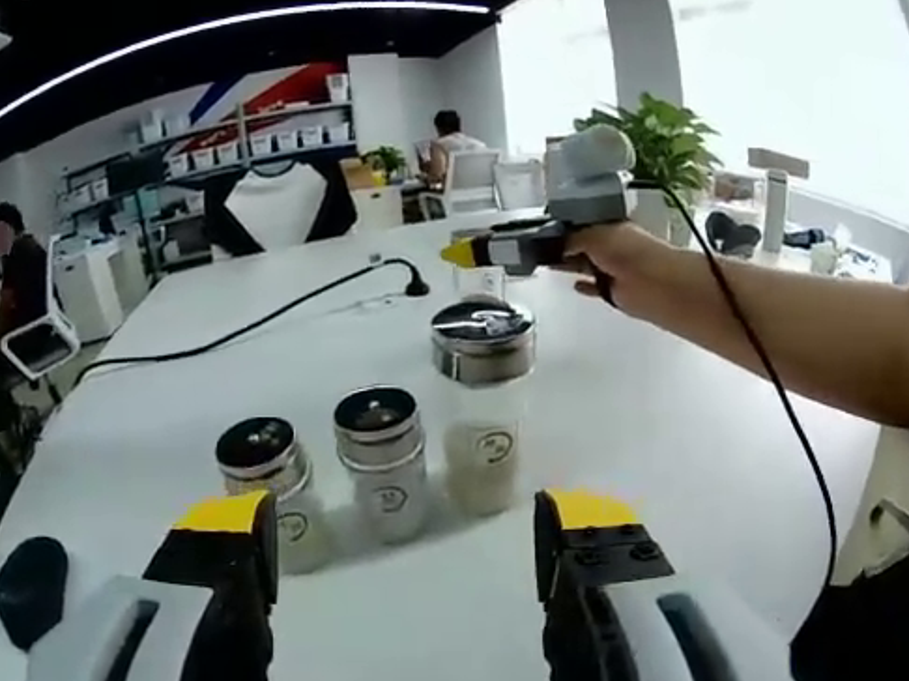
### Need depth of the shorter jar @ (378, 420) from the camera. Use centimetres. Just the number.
18.8

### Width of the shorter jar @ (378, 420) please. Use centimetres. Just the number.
3.9

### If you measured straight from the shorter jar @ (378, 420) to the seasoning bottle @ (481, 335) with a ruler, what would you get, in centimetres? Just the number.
6.5

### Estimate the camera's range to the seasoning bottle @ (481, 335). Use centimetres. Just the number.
18.8

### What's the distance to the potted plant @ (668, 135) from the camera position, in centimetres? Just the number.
69.6

